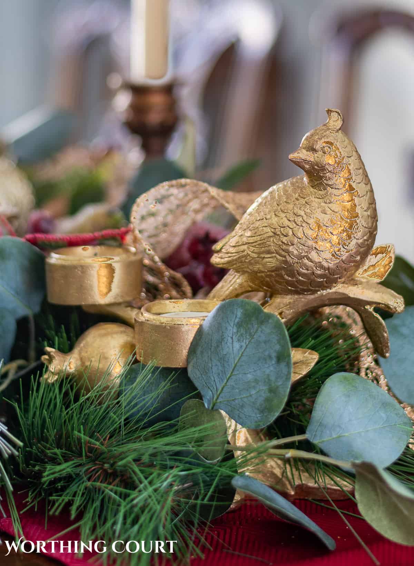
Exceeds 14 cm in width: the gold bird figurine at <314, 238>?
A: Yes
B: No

B

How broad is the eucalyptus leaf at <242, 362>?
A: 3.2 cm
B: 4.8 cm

B

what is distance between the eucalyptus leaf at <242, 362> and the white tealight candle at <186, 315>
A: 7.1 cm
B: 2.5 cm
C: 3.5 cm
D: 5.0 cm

D

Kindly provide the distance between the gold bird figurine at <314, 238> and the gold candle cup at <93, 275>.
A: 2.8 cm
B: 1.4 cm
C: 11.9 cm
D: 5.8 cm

C

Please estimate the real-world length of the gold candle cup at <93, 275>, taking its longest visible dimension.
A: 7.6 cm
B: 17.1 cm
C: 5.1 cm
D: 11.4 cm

C

